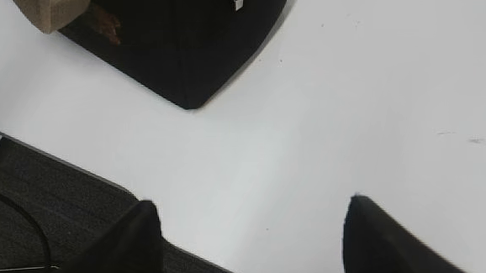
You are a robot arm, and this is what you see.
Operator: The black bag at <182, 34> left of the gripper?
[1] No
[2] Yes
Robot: 2
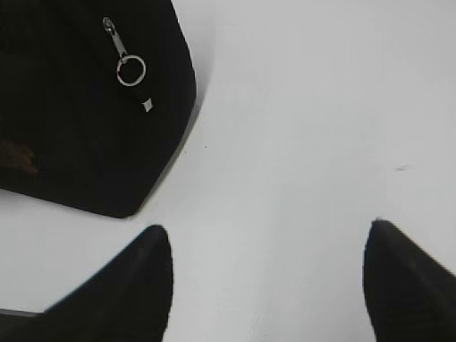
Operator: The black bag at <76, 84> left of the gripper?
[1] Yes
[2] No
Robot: 1
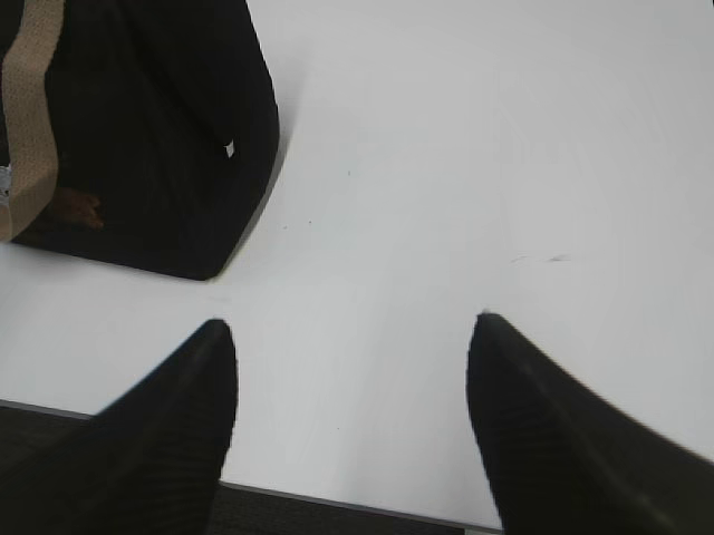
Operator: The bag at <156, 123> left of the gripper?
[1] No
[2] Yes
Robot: 2
